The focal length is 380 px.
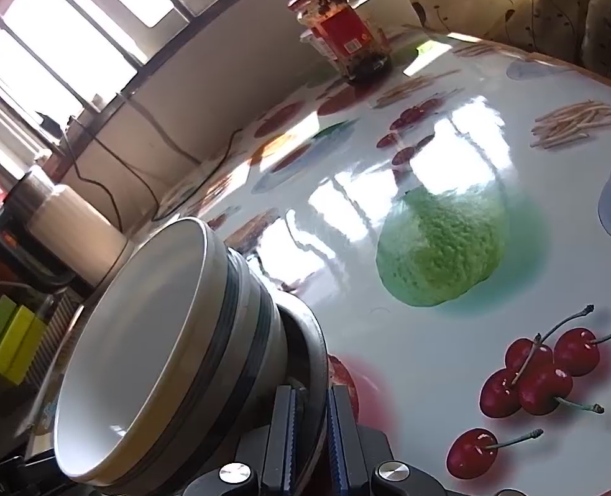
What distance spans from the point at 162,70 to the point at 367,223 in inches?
23.74

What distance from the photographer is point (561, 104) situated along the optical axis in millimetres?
190

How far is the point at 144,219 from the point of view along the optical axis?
0.719 metres

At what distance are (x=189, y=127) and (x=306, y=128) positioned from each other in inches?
14.17

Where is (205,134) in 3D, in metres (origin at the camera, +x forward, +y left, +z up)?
(0.713, 0.195, 0.227)

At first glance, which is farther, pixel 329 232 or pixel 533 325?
pixel 329 232

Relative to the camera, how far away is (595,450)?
0.259 feet

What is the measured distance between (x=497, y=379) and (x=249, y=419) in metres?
0.088

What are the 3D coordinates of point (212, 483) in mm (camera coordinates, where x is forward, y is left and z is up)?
(67, 20, -49)

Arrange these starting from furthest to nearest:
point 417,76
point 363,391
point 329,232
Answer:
point 417,76
point 329,232
point 363,391

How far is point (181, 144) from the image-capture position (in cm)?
72.5

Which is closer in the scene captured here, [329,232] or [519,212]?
[519,212]

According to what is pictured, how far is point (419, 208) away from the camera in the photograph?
213 mm

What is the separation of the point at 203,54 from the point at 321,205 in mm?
513

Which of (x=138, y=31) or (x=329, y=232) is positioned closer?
(x=329, y=232)

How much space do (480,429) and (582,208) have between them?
0.356ft

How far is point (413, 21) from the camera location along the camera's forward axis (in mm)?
581

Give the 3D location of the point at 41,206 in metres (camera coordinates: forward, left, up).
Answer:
(0.492, 0.410, 0.078)

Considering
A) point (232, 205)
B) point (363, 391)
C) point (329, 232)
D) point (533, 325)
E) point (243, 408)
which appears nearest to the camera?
point (243, 408)

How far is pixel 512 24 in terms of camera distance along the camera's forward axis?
411mm

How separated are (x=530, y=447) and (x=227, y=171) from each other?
0.510 meters

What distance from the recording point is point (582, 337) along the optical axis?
0.350ft

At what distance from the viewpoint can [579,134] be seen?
0.167m
